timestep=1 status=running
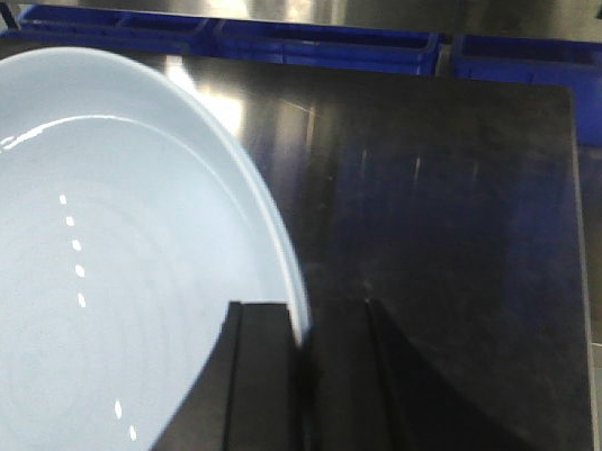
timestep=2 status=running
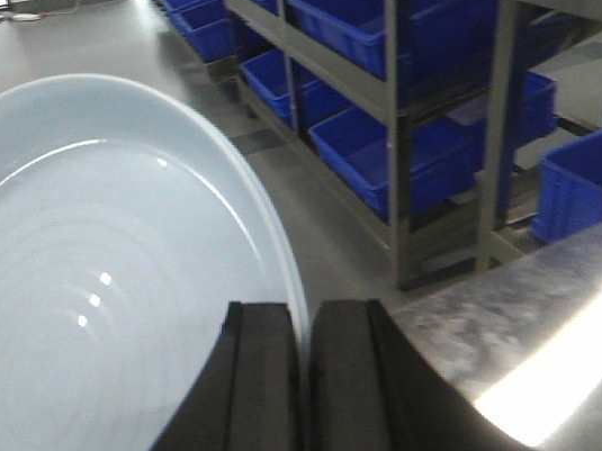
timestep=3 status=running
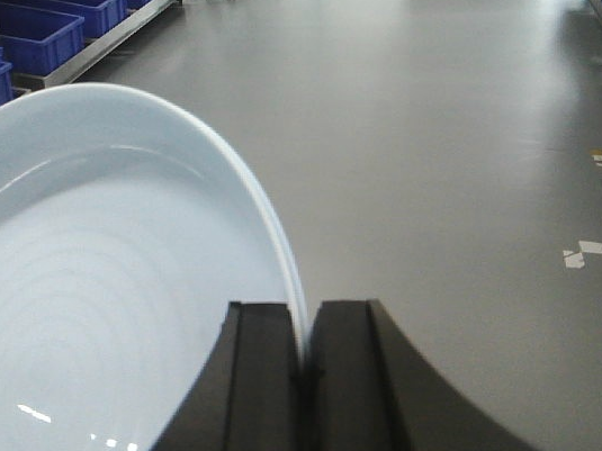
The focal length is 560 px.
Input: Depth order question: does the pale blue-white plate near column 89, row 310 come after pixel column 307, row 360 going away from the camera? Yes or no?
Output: Yes
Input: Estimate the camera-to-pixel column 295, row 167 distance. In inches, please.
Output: 79.9 inches
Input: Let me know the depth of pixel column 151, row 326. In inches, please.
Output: 6.6 inches
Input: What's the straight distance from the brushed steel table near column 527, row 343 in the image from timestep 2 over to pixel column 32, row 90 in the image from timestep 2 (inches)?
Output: 12.0 inches
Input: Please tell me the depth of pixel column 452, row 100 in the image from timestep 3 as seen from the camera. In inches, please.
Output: 91.6 inches
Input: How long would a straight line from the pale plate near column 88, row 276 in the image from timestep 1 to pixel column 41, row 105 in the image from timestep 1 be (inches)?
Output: 2.1 inches
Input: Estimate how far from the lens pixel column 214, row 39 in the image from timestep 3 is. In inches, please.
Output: 128.7 inches
